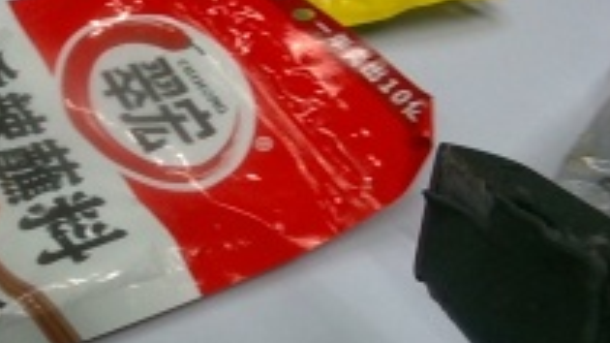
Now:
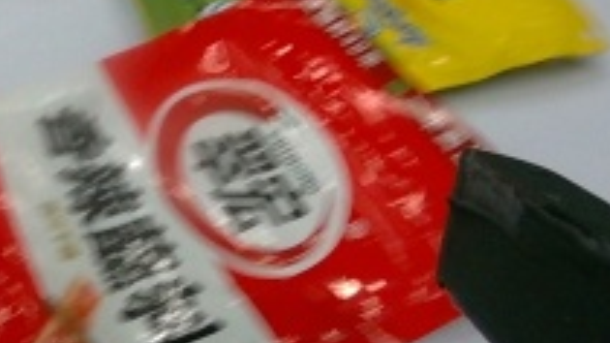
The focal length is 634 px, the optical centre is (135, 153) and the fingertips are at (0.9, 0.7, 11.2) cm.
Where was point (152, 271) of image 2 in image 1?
[54, 186]
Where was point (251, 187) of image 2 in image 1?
[159, 110]
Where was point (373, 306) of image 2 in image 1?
[280, 216]
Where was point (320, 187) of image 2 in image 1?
[229, 109]
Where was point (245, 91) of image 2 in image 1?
[155, 25]
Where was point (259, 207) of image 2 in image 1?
[167, 129]
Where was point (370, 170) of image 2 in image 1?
[281, 94]
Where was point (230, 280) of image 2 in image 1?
[135, 193]
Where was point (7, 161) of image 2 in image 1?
out of view
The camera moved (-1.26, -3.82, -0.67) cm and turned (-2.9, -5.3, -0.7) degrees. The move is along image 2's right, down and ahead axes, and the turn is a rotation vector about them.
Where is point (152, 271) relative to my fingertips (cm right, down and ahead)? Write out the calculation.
Same point in image 1: (54, 186)
Lens distortion: small
With the camera's turn undone = (54, 186) rotated by (2.9, 5.3, 0.7) degrees = (113, 153)
Disparity in y = 153 − 271 = -118 px
Pixels from centre = 153 − 153 = 0 px
Depth = (focal length × move down − pixels from centre × move ahead) ÷ disparity = (634 × (-3.82) − 0 × (-0.67)) ÷ (-118) = (-2421.88 − 0) ÷ (-118) = -2421.88 ÷ (-118) = 20.5 cm
Right of the camera = (x − centre x) × depth ÷ focal length = (152 − 135) × 20.5 ÷ 634 = 0.5 cm
Down from the camera = (y − centre y) × depth ÷ focal length = (271 − 153) × 20.5 ÷ 634 = 3.8 cm
From the fingertips = (right, down, depth) − fingertips = (0.5, 3.8, 20.5) − (0.9, 0.7, 11.2) = (-0.4, 3.1, 9.3) cm
Between the fingers? no
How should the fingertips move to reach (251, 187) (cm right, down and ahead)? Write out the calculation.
Same point in image 1: (159, 110)
Lens distortion: small
With the camera's turn undone = (159, 110) rotated by (2.9, 5.3, 0.7) degrees = (219, 78)
Disparity in y = 78 − 187 = -109 px
Pixels from centre = 78 − 153 = -75 px
Depth = (focal length × move down − pixels from centre × move ahead) ÷ disparity = (634 × (-3.82) − (-75) × (-0.67)) ÷ (-109) = (-2421.88 − 50.25) ÷ (-109) = -2472.13 ÷ (-109) = 22.7 cm
Right of the camera = (x − centre x) × depth ÷ focal length = (251 − 135) × 22.7 ÷ 634 = 4.2 cm
Down from the camera = (y − centre y) × depth ÷ focal length = (187 − 153) × 22.7 ÷ 634 = 1.2 cm
From the fingertips = (right, down, depth) − fingertips = (4.2, 1.2, 22.7) − (0.9, 0.7, 11.2) = (3.3, 0.5, 11.5) cm
Between the fingers? no
